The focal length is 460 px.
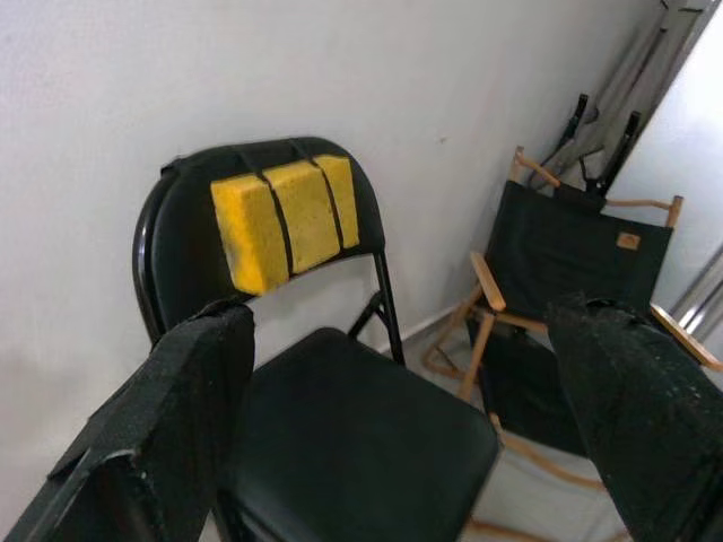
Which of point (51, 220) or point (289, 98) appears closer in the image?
point (51, 220)

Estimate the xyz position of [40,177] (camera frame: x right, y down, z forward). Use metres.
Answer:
(-0.315, -0.089, 0.449)

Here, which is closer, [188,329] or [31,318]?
[188,329]

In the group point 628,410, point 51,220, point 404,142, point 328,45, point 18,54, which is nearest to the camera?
point 628,410

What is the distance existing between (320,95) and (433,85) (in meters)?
0.266

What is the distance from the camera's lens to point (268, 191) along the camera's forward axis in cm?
49.7

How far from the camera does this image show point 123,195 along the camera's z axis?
52.1 centimetres

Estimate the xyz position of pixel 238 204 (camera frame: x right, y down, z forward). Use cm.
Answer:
(-12.4, -6.5, 46.8)

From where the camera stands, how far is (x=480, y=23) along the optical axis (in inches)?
32.01

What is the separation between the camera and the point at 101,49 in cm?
42.5

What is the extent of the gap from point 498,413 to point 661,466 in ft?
2.944

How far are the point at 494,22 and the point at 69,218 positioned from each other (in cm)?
77.2

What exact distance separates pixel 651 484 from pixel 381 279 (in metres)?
0.731

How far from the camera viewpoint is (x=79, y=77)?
42.5 cm

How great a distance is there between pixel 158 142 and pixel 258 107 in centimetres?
13.6

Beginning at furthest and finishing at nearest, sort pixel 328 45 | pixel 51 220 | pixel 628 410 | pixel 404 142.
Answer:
pixel 404 142
pixel 328 45
pixel 51 220
pixel 628 410

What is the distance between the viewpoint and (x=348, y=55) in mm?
643

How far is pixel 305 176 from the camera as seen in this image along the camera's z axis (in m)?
0.548

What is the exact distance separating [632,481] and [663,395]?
0.059 feet

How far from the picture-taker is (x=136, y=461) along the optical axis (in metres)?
0.059

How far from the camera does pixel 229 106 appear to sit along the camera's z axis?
0.555 m

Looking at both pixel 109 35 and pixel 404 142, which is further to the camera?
pixel 404 142

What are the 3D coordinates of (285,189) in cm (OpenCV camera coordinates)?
(-8.4, -9.0, 52.0)
